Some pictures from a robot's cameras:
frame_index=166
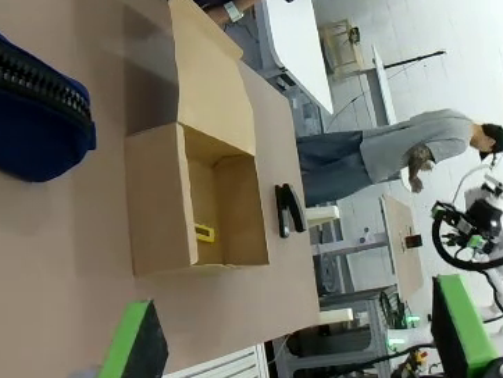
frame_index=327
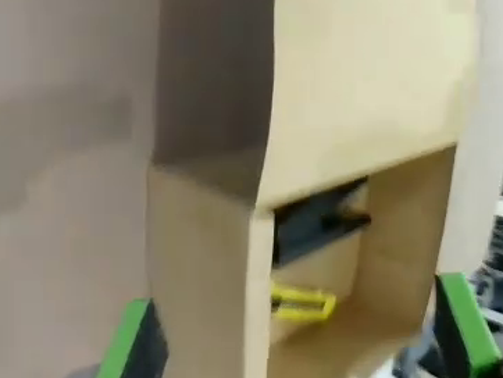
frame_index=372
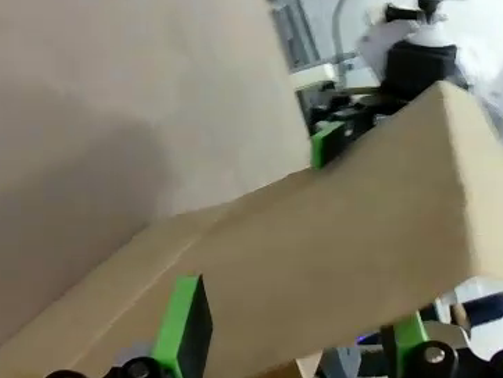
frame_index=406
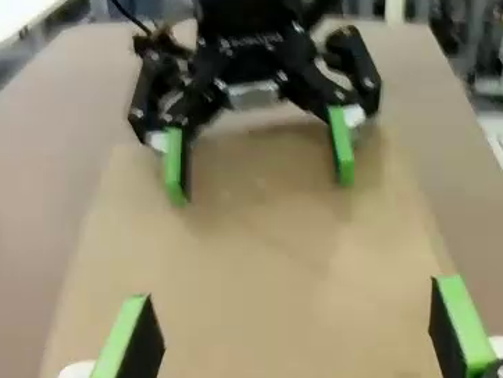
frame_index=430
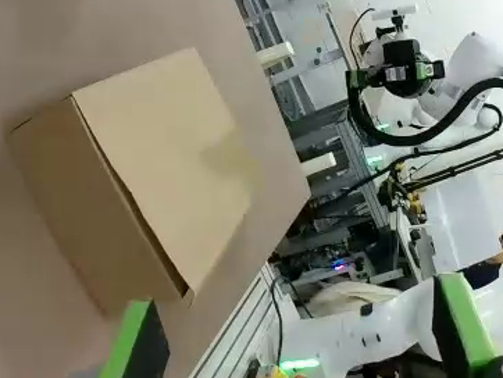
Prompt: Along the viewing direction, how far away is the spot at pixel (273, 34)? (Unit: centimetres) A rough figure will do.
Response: Approximately 391 centimeters.

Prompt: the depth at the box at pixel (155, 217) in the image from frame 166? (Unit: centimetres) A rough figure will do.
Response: Approximately 62 centimeters.

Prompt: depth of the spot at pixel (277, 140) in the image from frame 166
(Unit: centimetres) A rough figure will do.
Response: About 120 centimeters from the camera.

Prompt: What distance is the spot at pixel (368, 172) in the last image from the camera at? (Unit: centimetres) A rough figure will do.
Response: Maybe 239 centimeters.

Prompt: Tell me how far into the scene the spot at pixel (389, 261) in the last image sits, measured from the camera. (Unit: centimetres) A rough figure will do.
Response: Roughly 268 centimeters from the viewpoint.

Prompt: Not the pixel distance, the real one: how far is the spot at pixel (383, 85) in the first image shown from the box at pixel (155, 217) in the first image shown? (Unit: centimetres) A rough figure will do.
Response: Around 304 centimeters, point to point.

